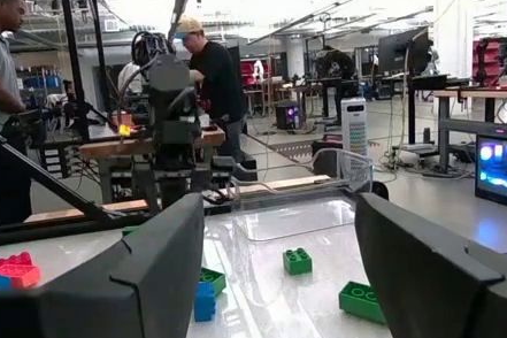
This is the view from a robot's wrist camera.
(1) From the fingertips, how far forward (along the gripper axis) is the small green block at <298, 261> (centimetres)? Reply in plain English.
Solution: Measured along the approach axis, the fingertips are short of the small green block at <298, 261> by 33.1cm.
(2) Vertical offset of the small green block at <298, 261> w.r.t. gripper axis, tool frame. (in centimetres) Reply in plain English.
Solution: In the gripper's frame, the small green block at <298, 261> sits relative to its pointing line, up or down, at 27.0cm down.
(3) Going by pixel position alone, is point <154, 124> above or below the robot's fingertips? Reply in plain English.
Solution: Point <154, 124> appears above the robot's fingertips in the image.
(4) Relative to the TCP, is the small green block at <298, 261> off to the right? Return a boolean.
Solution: true
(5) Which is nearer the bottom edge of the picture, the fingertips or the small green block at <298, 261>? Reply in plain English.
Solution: The small green block at <298, 261> is closer to the bottom edge than the fingertips.
